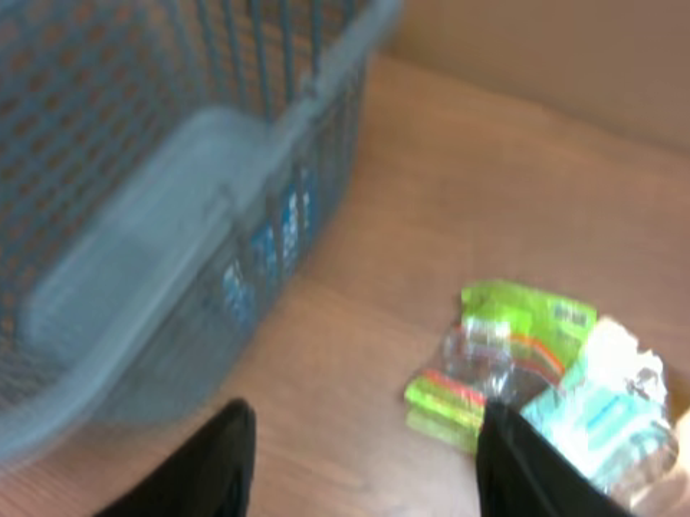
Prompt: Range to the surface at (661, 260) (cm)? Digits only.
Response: 53.9

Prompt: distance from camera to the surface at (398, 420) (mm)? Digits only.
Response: 467

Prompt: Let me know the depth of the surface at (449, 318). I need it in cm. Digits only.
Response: 51.4

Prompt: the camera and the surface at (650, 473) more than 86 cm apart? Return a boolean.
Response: false

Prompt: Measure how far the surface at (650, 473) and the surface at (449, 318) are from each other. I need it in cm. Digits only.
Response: 23.1

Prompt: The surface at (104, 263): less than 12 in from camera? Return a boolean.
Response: false

